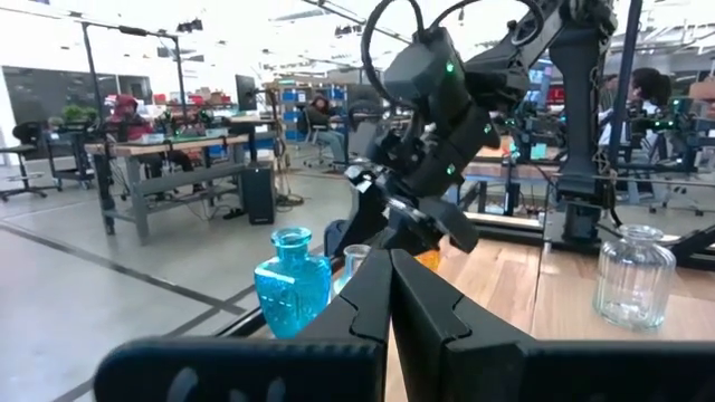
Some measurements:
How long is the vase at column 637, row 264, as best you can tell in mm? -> 109
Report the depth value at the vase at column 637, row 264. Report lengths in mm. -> 368
